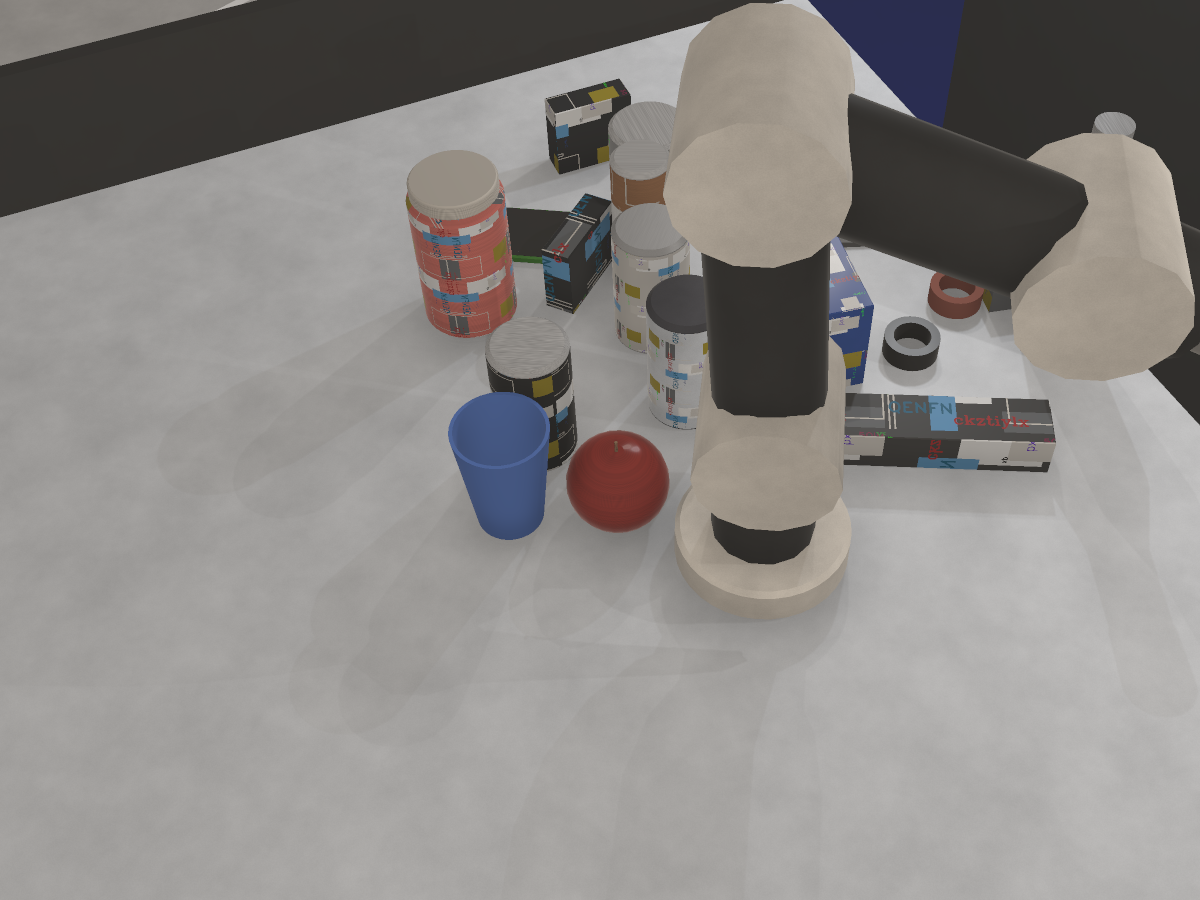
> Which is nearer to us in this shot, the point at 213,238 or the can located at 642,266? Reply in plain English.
It's the can located at 642,266.
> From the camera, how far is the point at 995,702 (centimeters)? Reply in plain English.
That's 103.5 centimetres.
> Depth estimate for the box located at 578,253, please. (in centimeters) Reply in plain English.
Somewhere near 126.9 centimetres.
